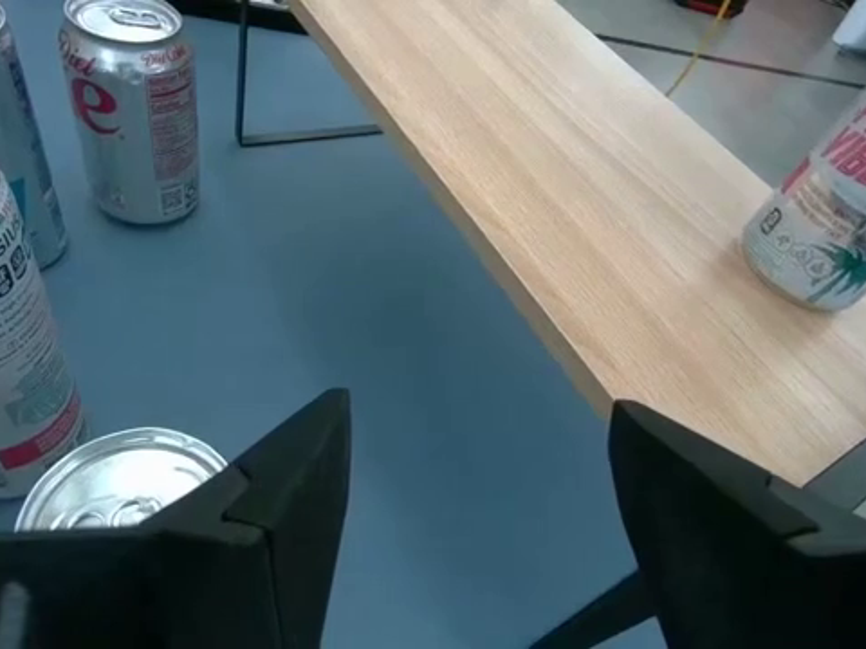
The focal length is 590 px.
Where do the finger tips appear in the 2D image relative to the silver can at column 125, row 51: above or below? In the 2D image, the finger tips are below the silver can at column 125, row 51.
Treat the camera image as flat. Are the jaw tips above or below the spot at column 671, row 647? In the camera image, the jaw tips are above the spot at column 671, row 647.
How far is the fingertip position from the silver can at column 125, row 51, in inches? The gap from the gripper tips to the silver can at column 125, row 51 is around 11.7 inches.
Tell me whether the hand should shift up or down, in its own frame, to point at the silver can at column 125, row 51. In the gripper's own frame, the vertical direction toward the silver can at column 125, row 51 is up.
